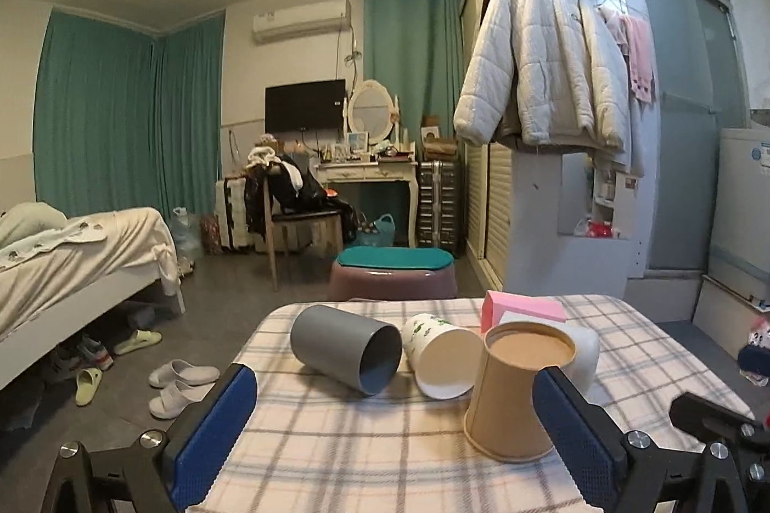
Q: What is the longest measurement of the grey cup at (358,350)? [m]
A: 0.116 m
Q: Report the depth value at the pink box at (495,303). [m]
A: 0.364 m
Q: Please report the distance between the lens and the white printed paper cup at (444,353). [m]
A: 0.296 m
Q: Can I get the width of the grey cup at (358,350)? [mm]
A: 65 mm
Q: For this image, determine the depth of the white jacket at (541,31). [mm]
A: 857 mm
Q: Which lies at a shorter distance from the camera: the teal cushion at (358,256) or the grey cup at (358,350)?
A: The grey cup
